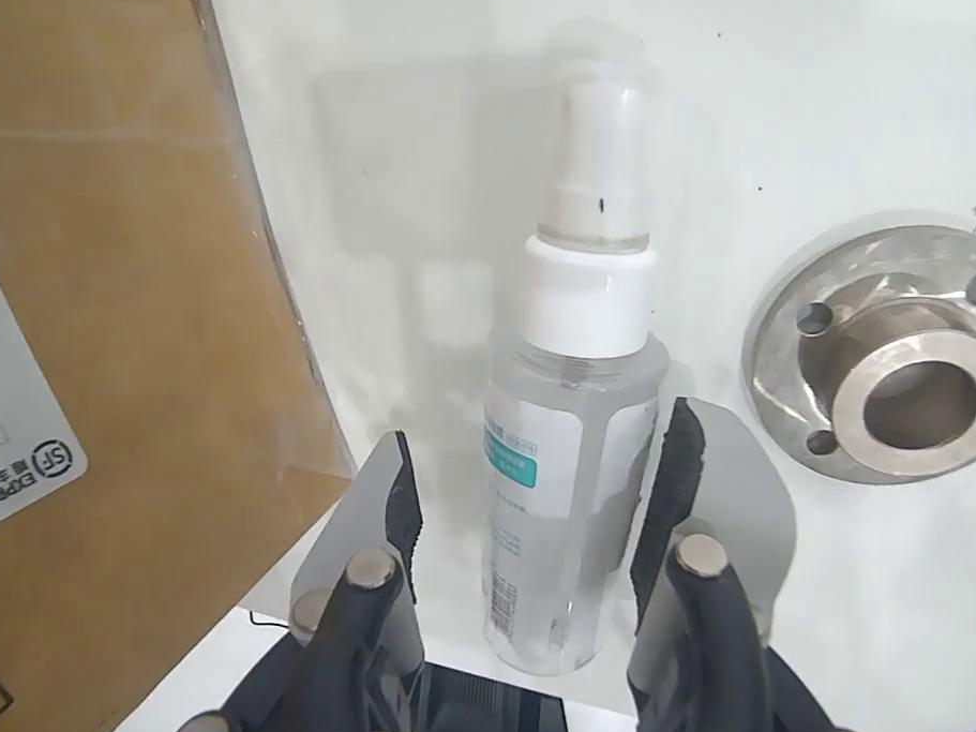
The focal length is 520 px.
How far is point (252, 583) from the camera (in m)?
0.141
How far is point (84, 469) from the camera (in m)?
0.101
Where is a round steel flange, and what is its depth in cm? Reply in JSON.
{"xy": [902, 355], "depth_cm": 9.6}
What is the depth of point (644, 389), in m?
0.105
